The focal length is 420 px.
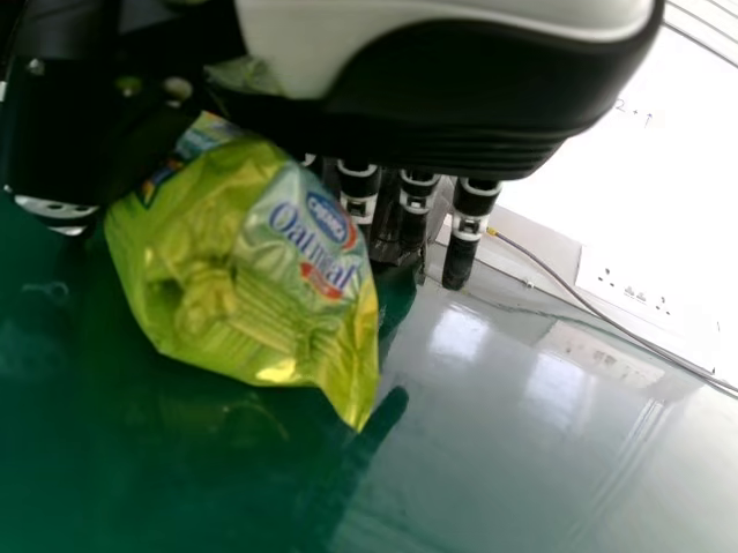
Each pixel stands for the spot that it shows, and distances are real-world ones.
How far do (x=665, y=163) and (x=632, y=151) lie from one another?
6.8 centimetres

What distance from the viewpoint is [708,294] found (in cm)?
60.1

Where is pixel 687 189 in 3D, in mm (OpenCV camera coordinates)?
(560, -145, 598)

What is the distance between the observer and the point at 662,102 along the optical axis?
0.580 meters

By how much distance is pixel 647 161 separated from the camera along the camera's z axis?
0.609m

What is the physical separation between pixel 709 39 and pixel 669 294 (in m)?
0.479

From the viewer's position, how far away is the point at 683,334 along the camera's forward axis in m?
0.562

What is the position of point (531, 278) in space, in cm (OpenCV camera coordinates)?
(24.6, 0.5, 61.1)

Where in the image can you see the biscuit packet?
[196,312]

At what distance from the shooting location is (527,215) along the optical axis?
2.207 feet

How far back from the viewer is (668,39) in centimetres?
54.9

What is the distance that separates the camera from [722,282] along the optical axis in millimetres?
593

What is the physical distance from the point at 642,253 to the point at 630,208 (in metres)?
0.081

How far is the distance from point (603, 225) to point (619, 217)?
3.4 cm

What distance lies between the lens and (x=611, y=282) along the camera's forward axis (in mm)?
604
